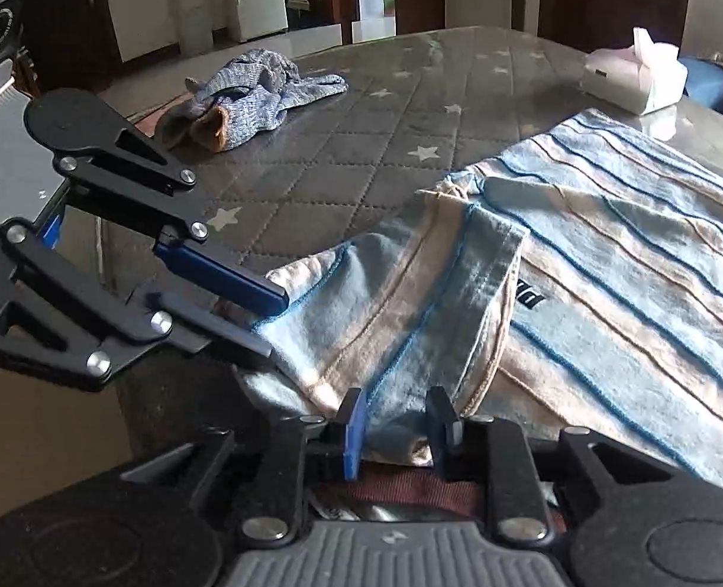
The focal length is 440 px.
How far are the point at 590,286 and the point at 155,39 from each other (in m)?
4.65

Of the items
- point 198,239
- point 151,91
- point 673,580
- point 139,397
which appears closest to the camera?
point 673,580

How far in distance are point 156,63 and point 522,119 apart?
4430 millimetres

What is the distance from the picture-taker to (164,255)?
16.4 centimetres

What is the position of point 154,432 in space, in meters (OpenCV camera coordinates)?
(-0.096, 0.063, 0.179)

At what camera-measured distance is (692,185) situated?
0.27 meters

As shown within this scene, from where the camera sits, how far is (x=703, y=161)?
1.026 feet

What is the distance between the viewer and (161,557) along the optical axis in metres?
0.05

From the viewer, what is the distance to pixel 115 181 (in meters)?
0.15

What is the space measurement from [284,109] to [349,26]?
2.55 m

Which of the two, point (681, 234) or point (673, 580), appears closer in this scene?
point (673, 580)

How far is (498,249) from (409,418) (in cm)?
9.5

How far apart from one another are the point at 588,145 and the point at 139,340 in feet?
1.13

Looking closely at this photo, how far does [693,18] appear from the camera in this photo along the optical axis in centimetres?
120.7

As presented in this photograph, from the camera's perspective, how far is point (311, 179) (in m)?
0.31

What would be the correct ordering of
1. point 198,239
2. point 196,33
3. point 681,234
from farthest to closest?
point 196,33 > point 681,234 > point 198,239

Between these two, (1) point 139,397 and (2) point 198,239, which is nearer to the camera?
(2) point 198,239

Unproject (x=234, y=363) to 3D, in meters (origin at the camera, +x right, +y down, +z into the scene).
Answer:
(-0.050, 0.027, 0.168)

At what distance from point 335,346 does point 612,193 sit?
0.756 ft

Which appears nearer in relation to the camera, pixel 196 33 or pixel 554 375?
pixel 554 375

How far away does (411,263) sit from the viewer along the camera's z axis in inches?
8.59

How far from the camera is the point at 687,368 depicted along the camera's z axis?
168 millimetres

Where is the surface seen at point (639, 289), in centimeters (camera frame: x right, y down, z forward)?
(15.4, -0.2, 20.9)
